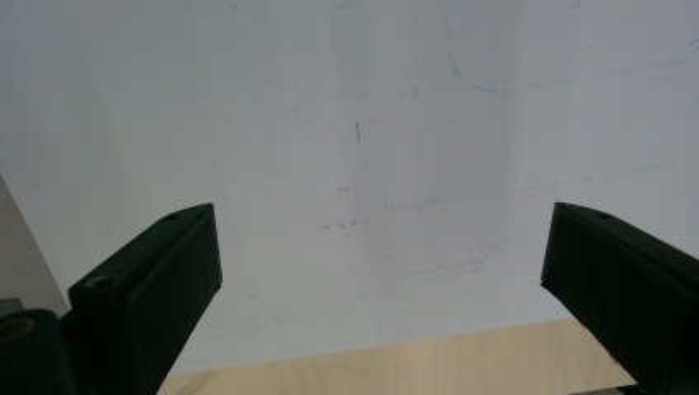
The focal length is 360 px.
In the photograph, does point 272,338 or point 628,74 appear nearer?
point 628,74

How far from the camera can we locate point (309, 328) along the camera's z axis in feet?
0.945

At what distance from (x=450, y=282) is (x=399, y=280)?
1.61 inches

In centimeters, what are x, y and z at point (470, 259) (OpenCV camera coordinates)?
(9.3, 4.8, 27.5)

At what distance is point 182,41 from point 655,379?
9.71 inches

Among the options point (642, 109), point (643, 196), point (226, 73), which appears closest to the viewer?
point (226, 73)

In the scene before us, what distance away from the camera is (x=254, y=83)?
221 mm

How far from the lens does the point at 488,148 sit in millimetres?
245

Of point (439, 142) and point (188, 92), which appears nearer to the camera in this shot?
point (188, 92)

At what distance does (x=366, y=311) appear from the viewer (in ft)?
0.938

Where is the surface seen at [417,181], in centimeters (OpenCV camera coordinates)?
(4.8, -1.1, 25.0)

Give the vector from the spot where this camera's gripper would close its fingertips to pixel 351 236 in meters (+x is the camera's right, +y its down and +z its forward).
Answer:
(-0.007, 0.022, 0.149)

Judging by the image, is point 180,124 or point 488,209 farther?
point 488,209

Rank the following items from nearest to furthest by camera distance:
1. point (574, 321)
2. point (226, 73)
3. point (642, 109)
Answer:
point (226, 73)
point (642, 109)
point (574, 321)

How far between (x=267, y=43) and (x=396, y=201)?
13.2cm

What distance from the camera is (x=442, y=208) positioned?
10.16 inches

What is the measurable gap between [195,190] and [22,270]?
0.511 ft

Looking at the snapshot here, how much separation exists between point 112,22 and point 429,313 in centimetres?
29.4

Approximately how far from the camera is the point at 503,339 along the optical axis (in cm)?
32.1

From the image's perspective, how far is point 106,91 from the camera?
21.8 centimetres

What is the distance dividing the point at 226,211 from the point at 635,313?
9.02 inches

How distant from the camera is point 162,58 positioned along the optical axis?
21.3 centimetres

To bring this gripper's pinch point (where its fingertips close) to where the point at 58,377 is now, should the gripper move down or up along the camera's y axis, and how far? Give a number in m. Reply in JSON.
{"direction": "down", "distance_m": 0.017}

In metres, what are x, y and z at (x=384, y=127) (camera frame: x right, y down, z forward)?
(0.024, -0.046, 0.235)

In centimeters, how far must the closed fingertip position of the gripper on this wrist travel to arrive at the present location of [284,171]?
14.1

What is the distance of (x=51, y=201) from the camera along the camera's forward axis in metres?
0.240

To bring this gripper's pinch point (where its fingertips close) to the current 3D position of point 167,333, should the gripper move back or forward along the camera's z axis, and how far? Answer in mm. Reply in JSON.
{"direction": "back", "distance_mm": 43}
